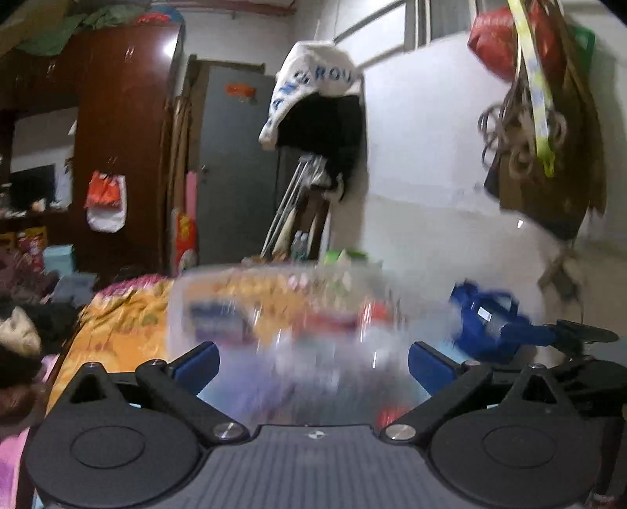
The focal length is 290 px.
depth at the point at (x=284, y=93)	1.08 metres
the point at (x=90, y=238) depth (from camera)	1.83 metres
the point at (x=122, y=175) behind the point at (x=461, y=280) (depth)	0.96 metres
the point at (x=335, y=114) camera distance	1.23 metres
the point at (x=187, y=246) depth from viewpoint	2.38 metres
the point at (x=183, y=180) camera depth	2.32 metres
